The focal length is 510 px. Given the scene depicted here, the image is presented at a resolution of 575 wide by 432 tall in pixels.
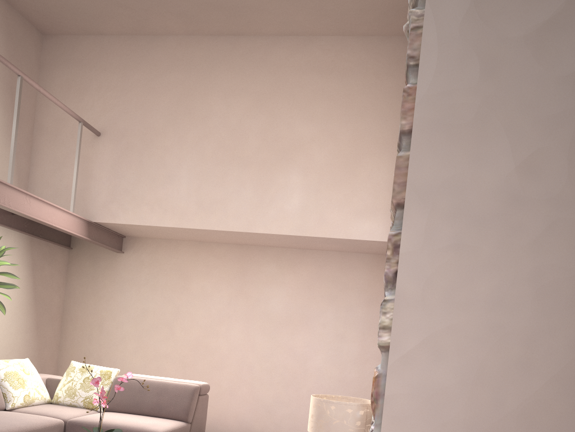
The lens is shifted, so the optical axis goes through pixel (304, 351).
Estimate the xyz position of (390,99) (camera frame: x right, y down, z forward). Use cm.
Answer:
(85, -249, 502)

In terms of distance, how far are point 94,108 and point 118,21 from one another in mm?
893

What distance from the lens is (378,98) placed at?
199 inches

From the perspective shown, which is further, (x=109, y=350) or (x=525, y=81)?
(x=109, y=350)

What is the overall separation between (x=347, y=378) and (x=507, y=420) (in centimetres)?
526

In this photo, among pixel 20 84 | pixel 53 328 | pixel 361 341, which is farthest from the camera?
pixel 53 328

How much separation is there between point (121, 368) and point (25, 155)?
8.40 feet

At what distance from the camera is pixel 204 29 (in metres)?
5.24

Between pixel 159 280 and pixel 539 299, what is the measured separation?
19.7ft

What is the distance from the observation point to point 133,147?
5462 mm

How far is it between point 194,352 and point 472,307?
573 centimetres

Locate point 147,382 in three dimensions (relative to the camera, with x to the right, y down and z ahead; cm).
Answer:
(-138, 27, 449)

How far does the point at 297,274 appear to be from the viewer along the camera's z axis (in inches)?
230

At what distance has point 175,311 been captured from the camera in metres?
6.09

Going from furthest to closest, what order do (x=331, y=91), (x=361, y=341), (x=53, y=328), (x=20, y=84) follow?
(x=53, y=328)
(x=361, y=341)
(x=331, y=91)
(x=20, y=84)

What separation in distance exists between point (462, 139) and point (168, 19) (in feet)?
19.0

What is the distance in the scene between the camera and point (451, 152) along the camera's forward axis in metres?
0.51

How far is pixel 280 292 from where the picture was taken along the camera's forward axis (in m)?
5.88

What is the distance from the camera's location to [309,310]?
19.1 ft

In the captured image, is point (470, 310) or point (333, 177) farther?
point (333, 177)

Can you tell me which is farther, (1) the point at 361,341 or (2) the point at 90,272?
(2) the point at 90,272

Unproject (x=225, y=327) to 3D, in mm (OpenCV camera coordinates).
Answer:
(-933, -295, 5987)

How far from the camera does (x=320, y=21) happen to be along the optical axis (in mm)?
4918
